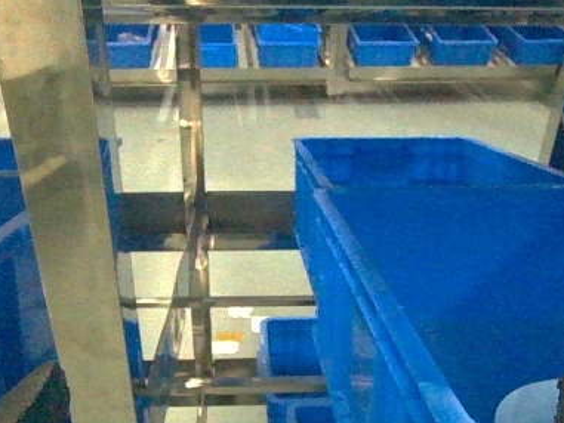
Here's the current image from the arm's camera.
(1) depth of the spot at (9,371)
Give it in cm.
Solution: 48.3 centimetres, roughly.
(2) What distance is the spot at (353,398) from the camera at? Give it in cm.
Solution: Roughly 45.6 centimetres from the viewpoint.
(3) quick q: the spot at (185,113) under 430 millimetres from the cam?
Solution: no
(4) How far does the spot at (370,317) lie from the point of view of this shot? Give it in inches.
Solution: I'd estimate 14.8 inches.
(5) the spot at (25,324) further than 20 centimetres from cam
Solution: yes
